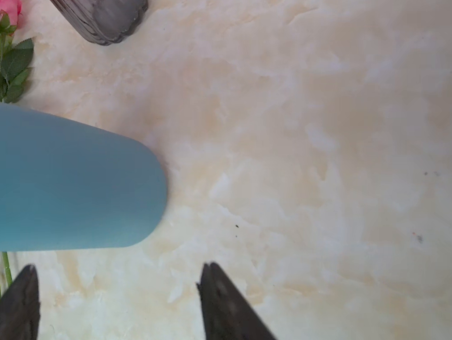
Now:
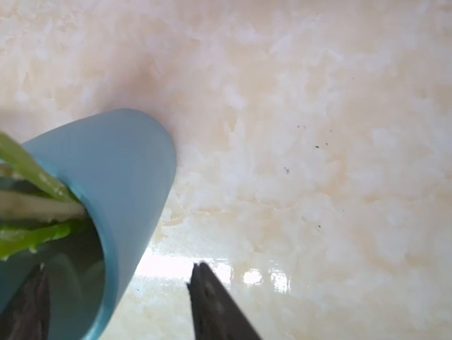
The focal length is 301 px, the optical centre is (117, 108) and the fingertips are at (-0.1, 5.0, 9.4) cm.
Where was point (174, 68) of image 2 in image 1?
[240, 109]
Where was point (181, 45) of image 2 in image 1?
[248, 84]
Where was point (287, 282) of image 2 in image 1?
out of view
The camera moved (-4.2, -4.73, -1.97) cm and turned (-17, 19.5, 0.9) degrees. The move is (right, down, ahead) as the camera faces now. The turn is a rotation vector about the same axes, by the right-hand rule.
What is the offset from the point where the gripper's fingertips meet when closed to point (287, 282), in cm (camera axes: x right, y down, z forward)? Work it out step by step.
Same point in image 1: out of view, so can't triangulate
Depth by eye ~ 28.2 cm
Right of the camera ~ 16.0 cm
Down from the camera ~ 15.2 cm
Offset = (right, down, depth) - fingertips = (16.0, 15.2, 28.2) - (-0.1, 5.0, 9.4) = (16.1, 10.2, 18.8) cm
Between the fingers? no
